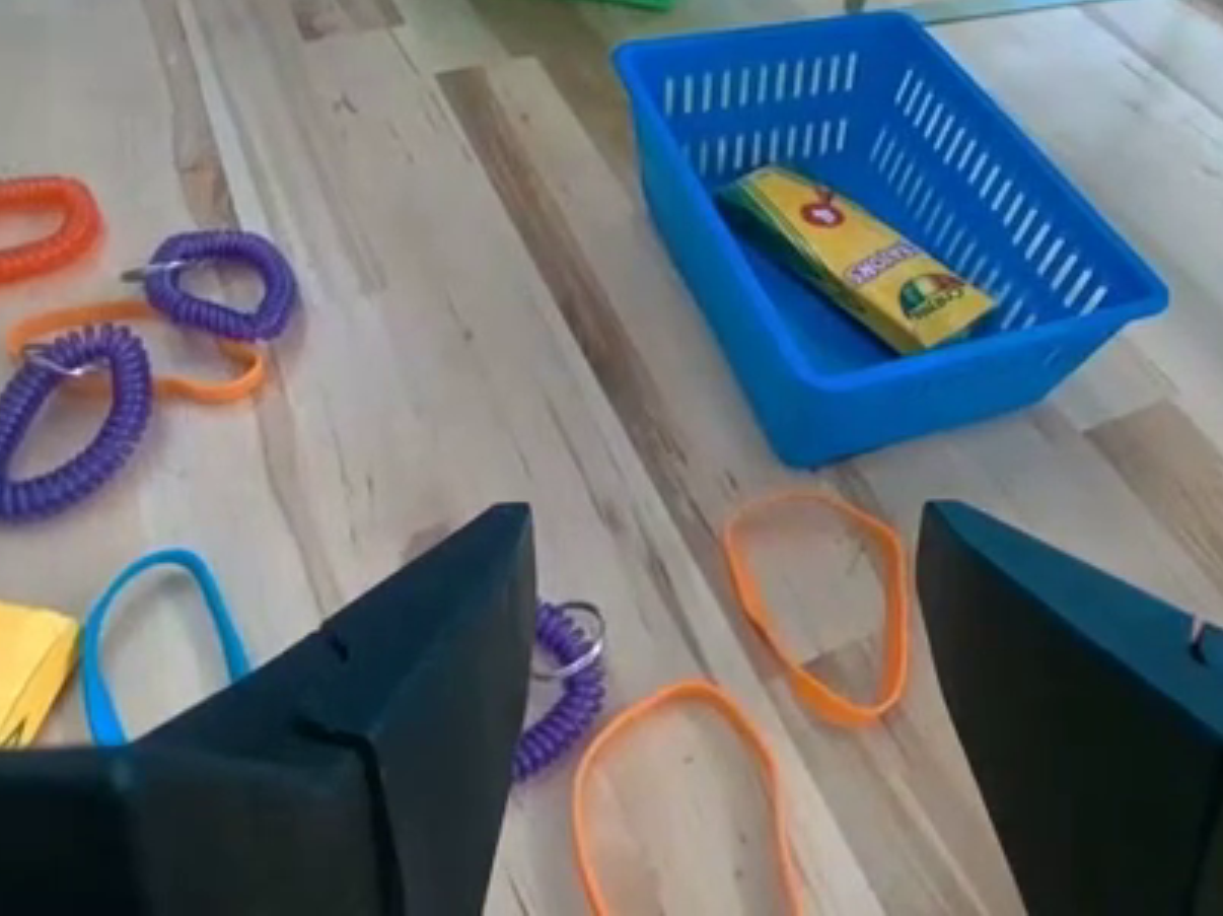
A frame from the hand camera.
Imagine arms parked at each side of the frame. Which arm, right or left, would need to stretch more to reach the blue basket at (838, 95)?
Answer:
left
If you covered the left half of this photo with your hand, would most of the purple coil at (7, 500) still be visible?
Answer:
no
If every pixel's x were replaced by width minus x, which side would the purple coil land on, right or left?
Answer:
right
